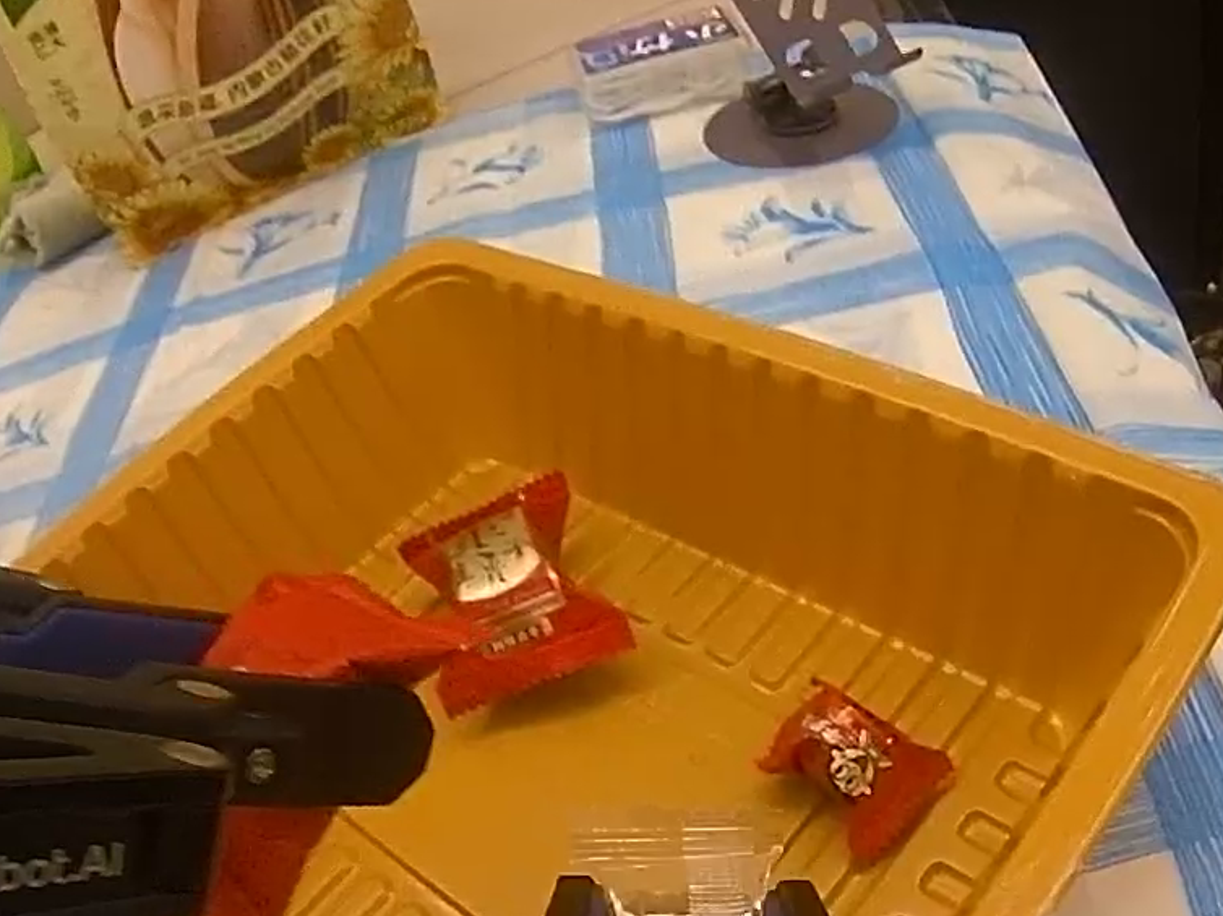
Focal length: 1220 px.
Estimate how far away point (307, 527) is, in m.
0.356
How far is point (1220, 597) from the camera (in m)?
0.219
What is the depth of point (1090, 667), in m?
0.271
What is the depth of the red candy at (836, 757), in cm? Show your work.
Actual size ≈ 3.8 cm
Edges: (787, 720), (918, 821)
Size in pixels = √((918 - 787)² + (821 - 720)²) = 165 px
Depth = focal length × actual size / size in pixels = 1220 × 3.8 / 165 = 28.1 cm
